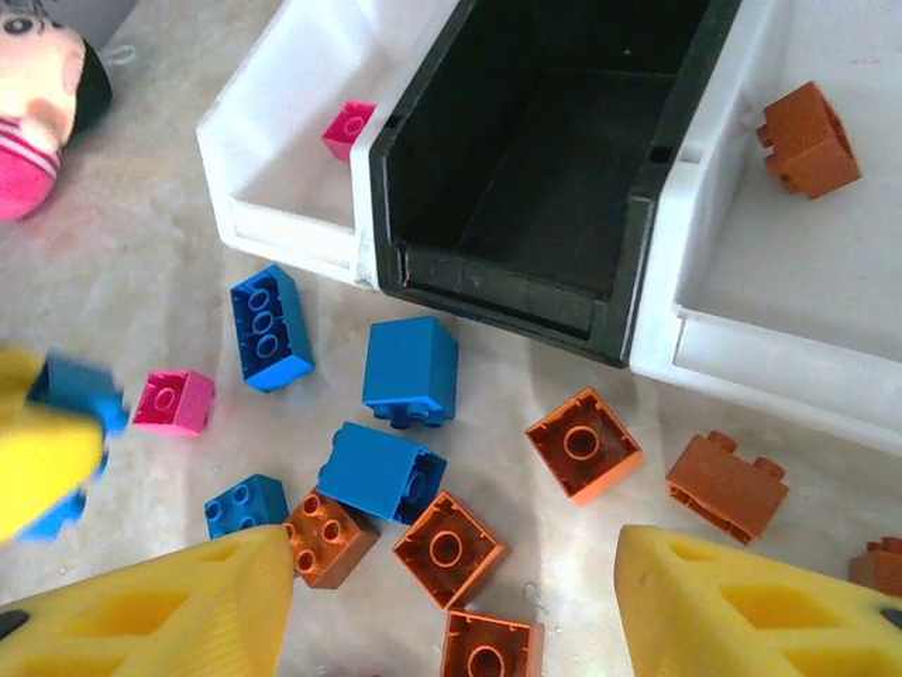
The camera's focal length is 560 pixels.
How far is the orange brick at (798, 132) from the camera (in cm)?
22.7
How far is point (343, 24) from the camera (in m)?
0.338
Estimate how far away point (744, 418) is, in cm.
21.2
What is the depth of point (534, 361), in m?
0.253
